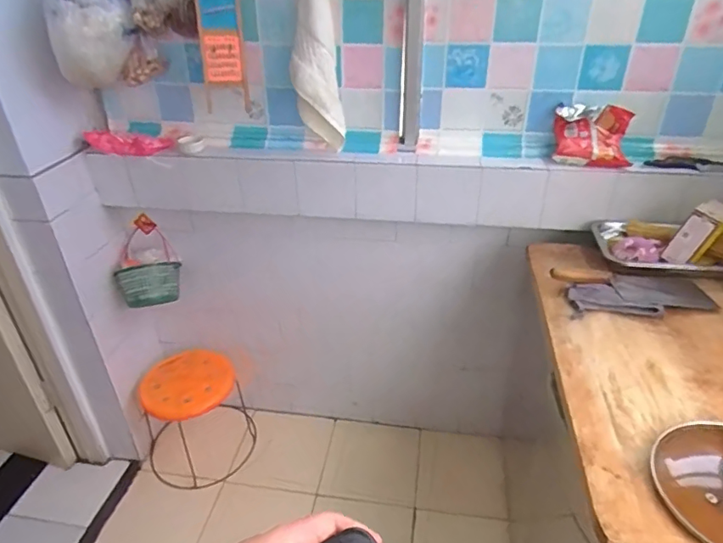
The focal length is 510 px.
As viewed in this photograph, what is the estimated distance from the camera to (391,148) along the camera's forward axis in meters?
1.258

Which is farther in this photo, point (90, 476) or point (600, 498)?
point (90, 476)

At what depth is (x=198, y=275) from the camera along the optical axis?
62.51 inches

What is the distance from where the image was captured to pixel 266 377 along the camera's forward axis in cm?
176.9

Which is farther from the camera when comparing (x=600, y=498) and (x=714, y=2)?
(x=714, y=2)

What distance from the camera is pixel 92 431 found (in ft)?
5.301

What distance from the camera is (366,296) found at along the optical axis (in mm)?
1605

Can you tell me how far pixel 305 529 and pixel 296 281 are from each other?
1269mm

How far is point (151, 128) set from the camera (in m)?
1.345

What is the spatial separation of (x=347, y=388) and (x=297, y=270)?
0.483 m

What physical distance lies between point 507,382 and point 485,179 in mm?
690

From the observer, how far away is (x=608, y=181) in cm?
114.2

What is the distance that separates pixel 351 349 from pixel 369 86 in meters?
0.855

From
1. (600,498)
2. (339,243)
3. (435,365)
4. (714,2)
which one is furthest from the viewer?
(435,365)

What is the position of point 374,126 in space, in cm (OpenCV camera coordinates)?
(3.2, -35.6, 124.9)

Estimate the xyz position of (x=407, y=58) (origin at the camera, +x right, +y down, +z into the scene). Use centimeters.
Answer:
(10.6, -49.0, 116.5)

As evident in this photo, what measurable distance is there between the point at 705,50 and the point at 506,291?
0.713 m

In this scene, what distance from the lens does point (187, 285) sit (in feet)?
5.268

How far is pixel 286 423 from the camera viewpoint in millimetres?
1790

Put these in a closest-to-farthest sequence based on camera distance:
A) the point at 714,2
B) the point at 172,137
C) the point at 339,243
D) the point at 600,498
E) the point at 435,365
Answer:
the point at 600,498 → the point at 714,2 → the point at 172,137 → the point at 339,243 → the point at 435,365

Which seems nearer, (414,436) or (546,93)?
(546,93)

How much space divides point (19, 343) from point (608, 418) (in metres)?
1.567

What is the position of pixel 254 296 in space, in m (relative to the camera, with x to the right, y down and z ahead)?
(-0.347, 0.081, 1.641)
